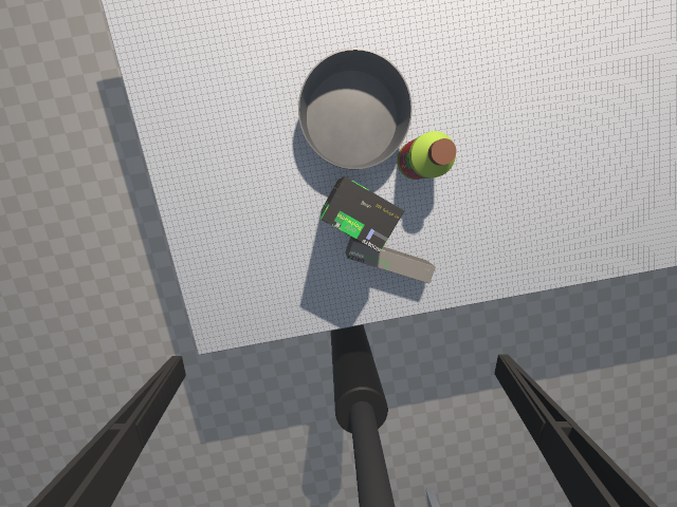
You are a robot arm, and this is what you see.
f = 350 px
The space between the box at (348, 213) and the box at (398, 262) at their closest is 0.010 m.
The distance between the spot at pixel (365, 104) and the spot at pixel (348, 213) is 0.228 m.
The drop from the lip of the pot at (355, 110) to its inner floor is 0.058 m.
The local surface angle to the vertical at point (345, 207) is 90°.
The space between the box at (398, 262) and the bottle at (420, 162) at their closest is 0.113 m.
